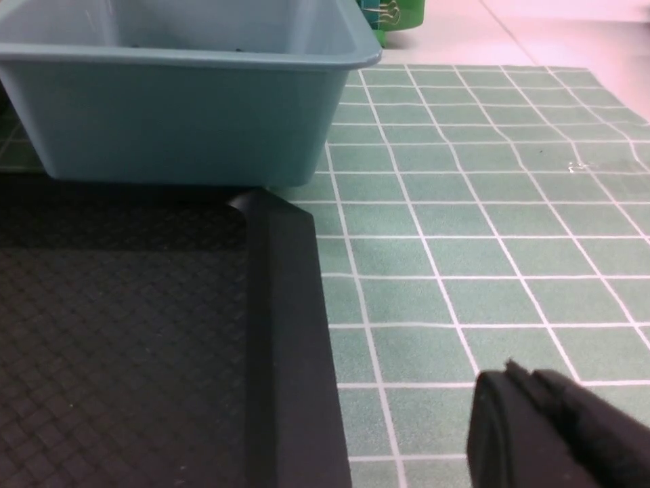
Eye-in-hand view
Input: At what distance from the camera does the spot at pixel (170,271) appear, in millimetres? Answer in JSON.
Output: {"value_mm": 347}
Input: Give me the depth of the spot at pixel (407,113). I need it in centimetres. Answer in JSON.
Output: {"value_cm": 56}
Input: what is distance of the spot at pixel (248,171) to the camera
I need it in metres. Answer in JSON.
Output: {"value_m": 0.39}
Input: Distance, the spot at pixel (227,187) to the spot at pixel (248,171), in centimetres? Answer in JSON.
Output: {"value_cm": 2}
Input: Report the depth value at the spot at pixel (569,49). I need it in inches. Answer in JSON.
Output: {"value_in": 29}
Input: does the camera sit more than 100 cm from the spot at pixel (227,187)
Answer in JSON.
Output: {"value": false}
